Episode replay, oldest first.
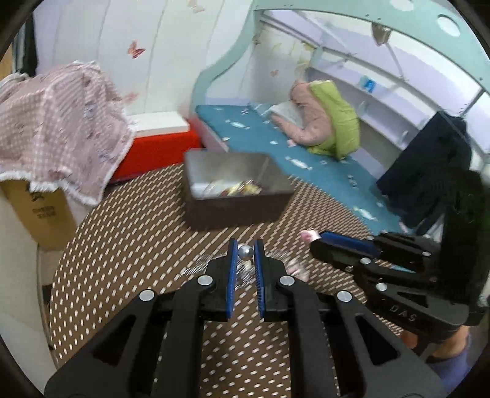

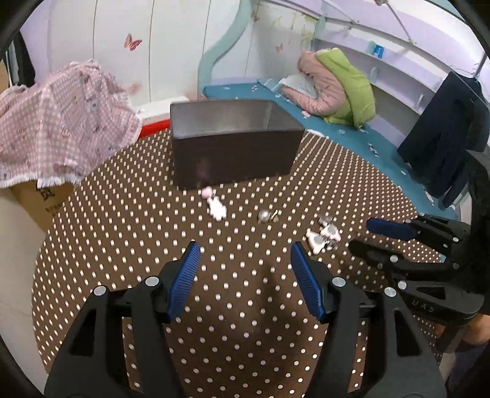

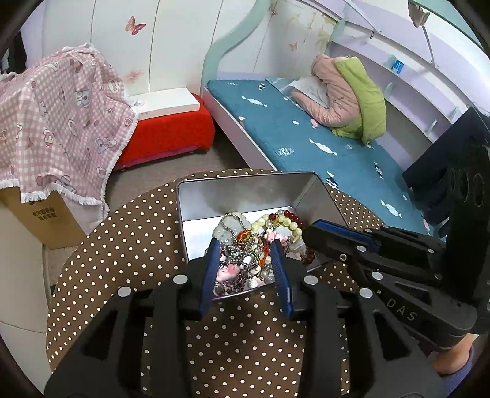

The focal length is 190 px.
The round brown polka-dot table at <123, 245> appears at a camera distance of 16.2 cm.
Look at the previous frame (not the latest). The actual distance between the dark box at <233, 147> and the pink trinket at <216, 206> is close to 6.0 cm.
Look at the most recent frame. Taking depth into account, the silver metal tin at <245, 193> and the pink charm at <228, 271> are 7.8 cm apart.
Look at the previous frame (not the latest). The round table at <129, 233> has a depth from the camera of 15.5 cm.
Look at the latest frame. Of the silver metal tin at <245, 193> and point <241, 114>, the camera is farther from point <241, 114>.
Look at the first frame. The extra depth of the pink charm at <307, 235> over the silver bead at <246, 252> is 2.5 cm.
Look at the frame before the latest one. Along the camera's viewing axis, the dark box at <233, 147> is 17.9 cm out.
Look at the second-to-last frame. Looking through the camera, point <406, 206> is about 24.0 cm away.
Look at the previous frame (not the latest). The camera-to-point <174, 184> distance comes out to 20.5 cm.
